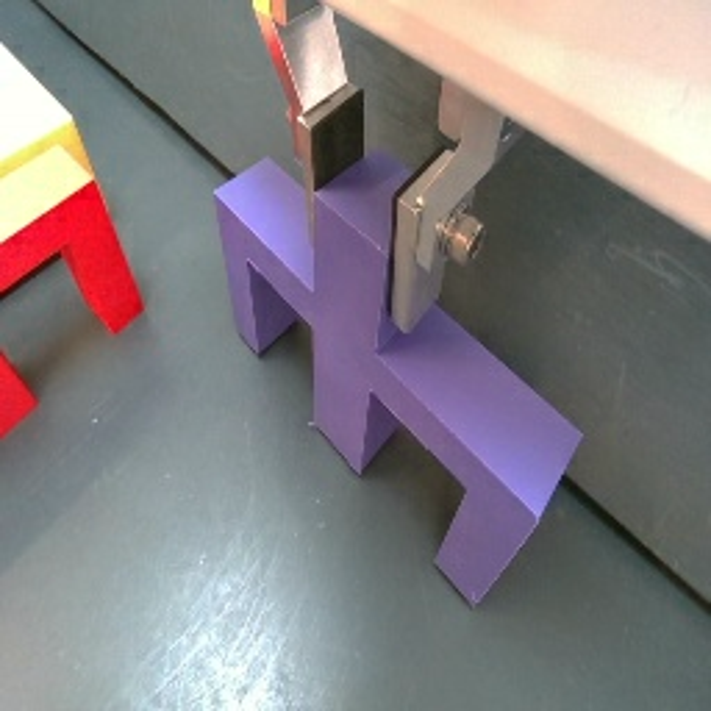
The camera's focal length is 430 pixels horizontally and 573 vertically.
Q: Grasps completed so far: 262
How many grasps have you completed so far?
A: I have completed 262 grasps so far.
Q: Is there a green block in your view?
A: No, I don't see one.
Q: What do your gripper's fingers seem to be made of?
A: Mostly metal, with dark pads
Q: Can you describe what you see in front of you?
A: My gripper's metal fingers are on either side of the upright part of a purple, angular block with three legs. Red and yellow blocky pieces are at the left, and everything rests on a dark grey surface with a bright reflection near the bottom.
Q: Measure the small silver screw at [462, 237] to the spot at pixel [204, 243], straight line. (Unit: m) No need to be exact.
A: 0.20 m
